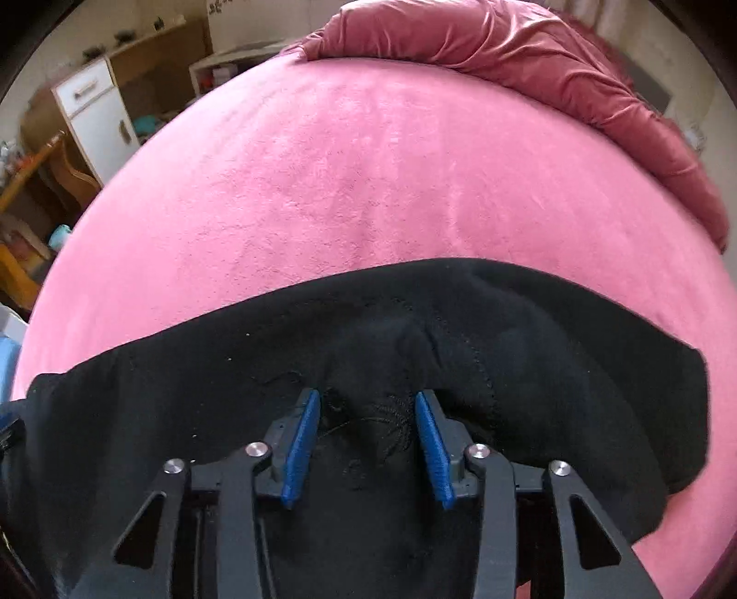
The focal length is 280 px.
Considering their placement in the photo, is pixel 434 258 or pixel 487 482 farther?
pixel 434 258

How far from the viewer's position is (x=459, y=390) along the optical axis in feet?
0.433

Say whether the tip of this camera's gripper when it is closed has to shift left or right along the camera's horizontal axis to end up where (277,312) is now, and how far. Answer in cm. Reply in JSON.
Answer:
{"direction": "left", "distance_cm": 5.0}

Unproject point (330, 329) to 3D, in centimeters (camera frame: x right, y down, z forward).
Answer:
(-1.9, 0.4, 14.8)

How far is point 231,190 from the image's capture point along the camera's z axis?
0.657 feet

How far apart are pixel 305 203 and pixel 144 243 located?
0.142 meters

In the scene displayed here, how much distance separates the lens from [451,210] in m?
0.198

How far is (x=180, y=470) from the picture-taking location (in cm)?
6.1

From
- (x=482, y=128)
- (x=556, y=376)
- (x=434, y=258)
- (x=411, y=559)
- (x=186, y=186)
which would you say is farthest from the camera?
(x=482, y=128)

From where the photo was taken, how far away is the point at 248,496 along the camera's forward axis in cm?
5.6

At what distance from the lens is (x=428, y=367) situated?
0.138 metres

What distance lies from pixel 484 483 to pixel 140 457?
166mm

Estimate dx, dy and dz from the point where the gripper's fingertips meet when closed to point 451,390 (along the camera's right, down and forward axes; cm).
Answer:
(4.0, -0.3, 0.3)

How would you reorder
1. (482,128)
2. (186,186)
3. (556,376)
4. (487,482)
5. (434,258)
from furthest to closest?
(482,128), (186,186), (434,258), (556,376), (487,482)

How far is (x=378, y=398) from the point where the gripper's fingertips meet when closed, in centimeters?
0.5

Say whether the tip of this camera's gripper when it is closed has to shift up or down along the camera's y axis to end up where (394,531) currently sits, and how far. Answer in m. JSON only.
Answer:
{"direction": "down", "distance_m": 0.057}

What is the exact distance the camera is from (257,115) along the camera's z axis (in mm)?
274

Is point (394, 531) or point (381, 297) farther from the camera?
point (381, 297)

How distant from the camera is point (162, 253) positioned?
17.2cm

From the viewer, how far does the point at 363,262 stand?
17.1 centimetres

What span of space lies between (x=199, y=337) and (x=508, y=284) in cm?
19.1

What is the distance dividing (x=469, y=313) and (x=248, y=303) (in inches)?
4.95

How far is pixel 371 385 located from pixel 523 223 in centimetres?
18.2

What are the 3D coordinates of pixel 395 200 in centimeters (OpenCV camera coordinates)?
(2.1, -9.0, 19.8)

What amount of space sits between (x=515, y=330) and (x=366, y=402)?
9.6 centimetres

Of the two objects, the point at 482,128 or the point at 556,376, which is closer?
the point at 556,376

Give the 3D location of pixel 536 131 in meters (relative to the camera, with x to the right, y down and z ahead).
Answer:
(0.262, -0.294, 0.310)
